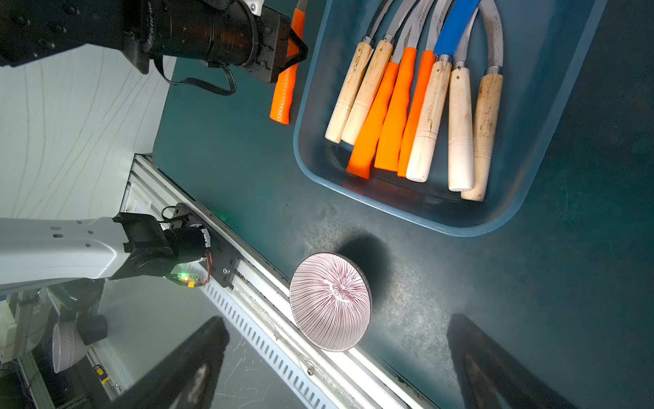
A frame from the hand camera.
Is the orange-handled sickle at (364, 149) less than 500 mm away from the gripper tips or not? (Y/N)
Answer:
Y.
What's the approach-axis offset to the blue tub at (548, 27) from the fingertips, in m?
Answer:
0.232 m.
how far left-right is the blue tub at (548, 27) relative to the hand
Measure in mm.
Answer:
Right by 228 mm.
